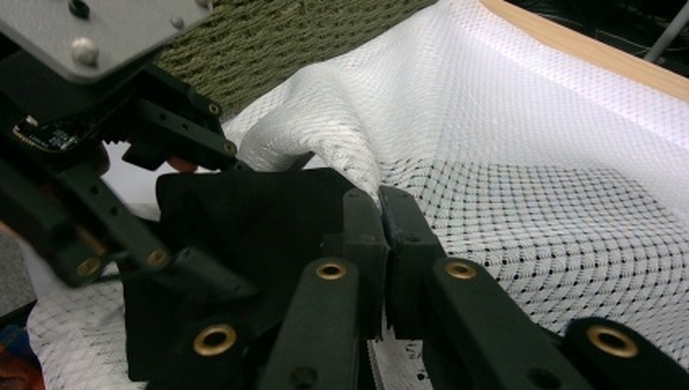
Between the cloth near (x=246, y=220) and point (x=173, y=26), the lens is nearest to point (x=173, y=26).
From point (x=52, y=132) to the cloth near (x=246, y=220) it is 8.2 cm.
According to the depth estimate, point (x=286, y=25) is 29.8 cm from the camera.
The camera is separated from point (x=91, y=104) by 10.7 cm.
